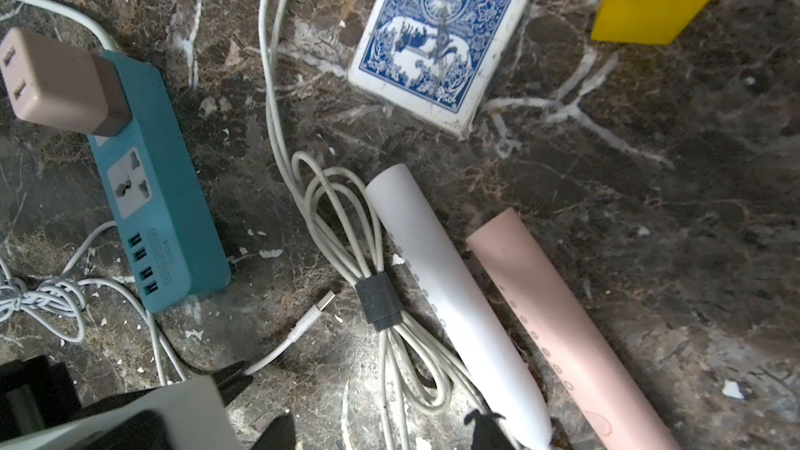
is the white toothbrush at [454, 297] more right than the gripper fingers
Return a boolean.
Answer: True
Estimate how far from the lens the white toothbrush at [454, 297] is. No need to be exact.
Answer: 15 cm.
